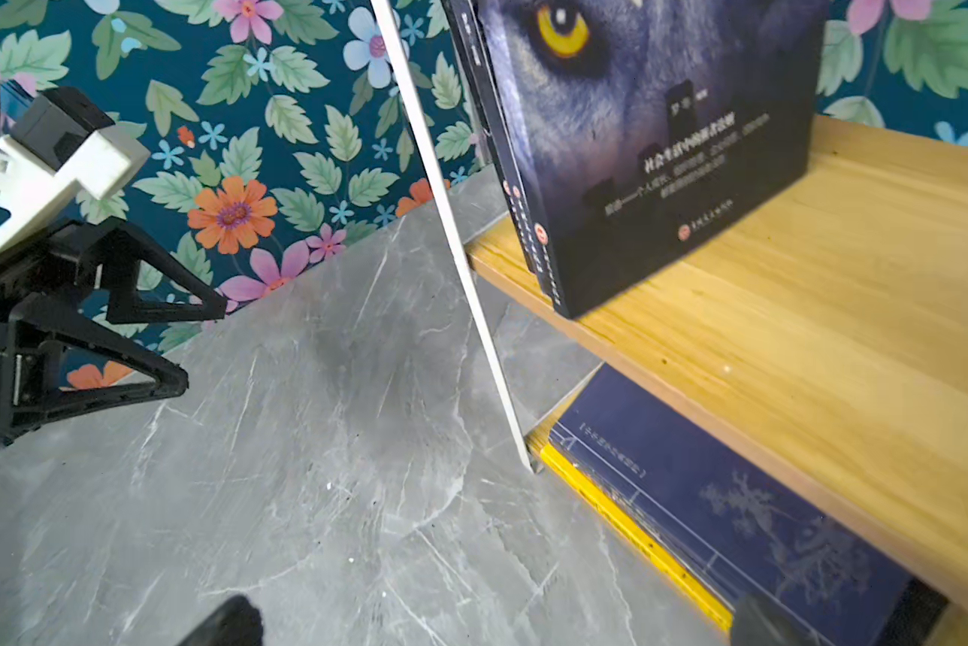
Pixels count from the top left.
> Which side edge, left or right, could the navy book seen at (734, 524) reach only after the longer sideways trip?
[A] left
[B] right
A
> Which side of the image has the cover seen at (654, 1) in it, right or left?
[A] left
[B] right
B
> Would a sideways shift to the camera's right take the gripper away from or toward the navy book?
[A] toward
[B] away from
A
